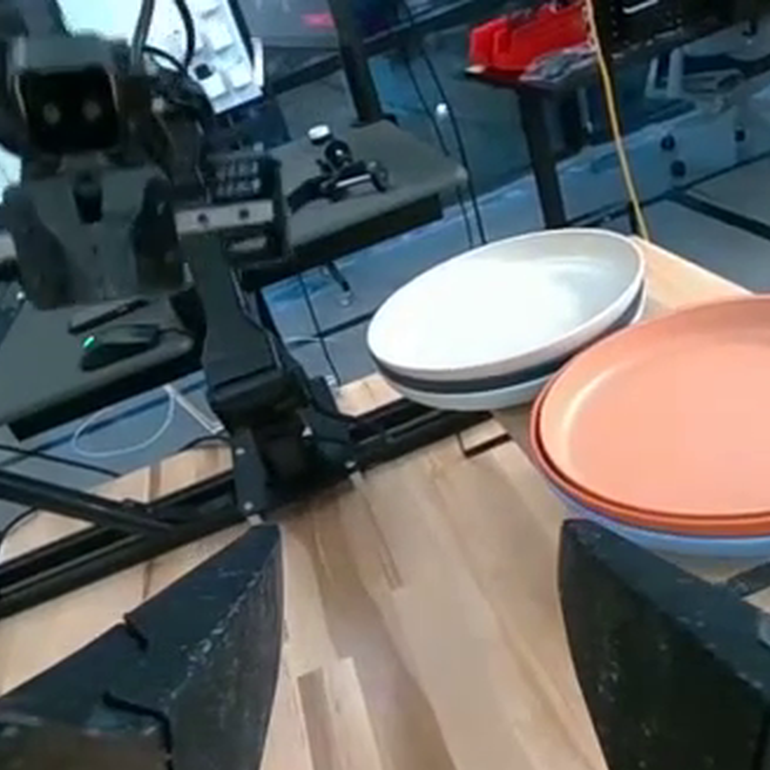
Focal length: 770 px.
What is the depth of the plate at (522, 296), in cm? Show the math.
Real span ≈ 19.6 cm
Edge pixels: (369, 349), (643, 265)
Span in the image = sqrt((643 - 369)^2 + (349 - 265)^2) = 287 px
Distance = focal length * real span / span in the image = 770 * 19.6 / 287 = 52.6 cm
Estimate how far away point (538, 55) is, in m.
2.57
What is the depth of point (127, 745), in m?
0.05
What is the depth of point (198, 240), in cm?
39.1
